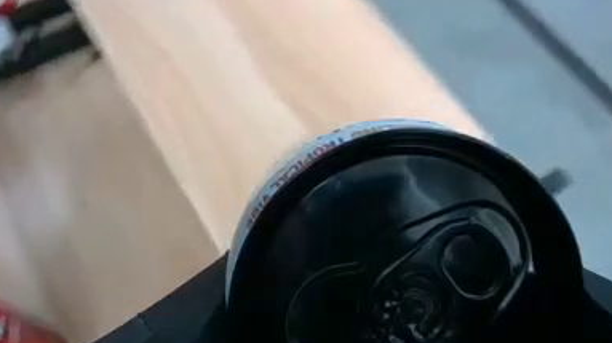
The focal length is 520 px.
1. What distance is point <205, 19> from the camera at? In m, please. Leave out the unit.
0.403
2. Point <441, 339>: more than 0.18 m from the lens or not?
No
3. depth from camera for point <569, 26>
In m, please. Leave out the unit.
1.762
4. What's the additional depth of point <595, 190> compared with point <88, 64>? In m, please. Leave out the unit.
0.887
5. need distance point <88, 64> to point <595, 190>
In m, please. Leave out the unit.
1.404
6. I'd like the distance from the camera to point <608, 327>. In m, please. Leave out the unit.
0.070
